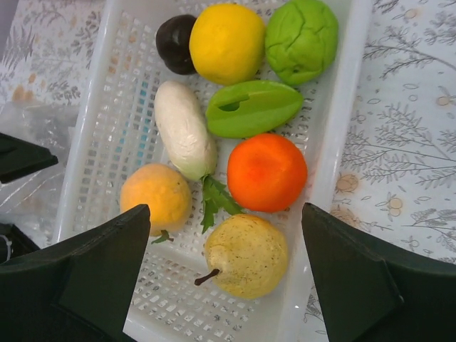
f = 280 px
Should the camera pan left to bring the white basket at <116, 140> to the centre of the shot?
Yes.
If the image were rotated by two quarter turns, would the white basket at <116, 140> sit on the right or left?
Right.
